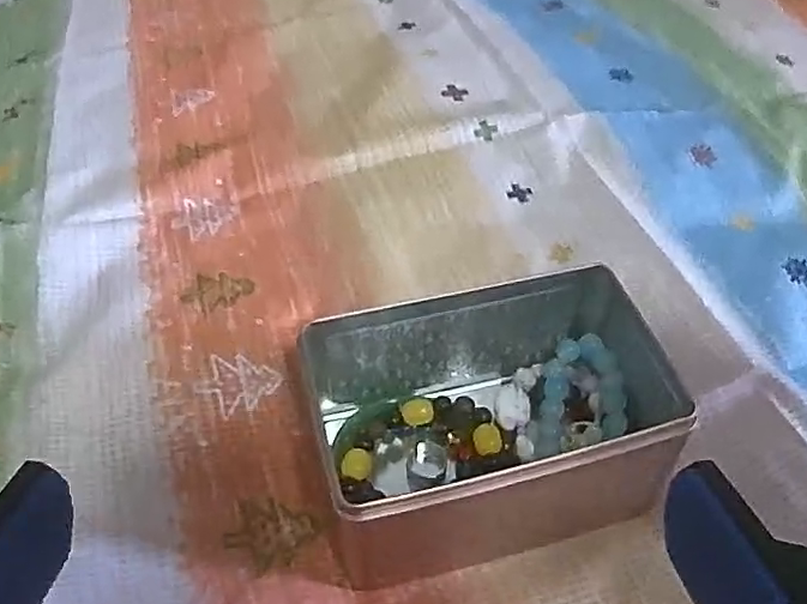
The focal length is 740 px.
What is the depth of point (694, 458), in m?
0.31
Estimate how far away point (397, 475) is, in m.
0.31
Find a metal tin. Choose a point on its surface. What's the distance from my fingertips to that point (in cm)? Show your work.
Where the fingertips would meet: at (365, 458), depth ≈ 13.1 cm
Metal tin: at (457, 344), depth ≈ 32.7 cm
Ahead = object depth - fingertip depth = 32.7 - 13.1 = 19.6 cm
Right of the fingertips ≈ 4.1 cm
Down from the fingertips ≈ 0.0 cm
Distance = √(ahead² + right² + down²) = √(19.6² + 4.1² + 0.0²) = 20.0 cm
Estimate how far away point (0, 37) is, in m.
0.63
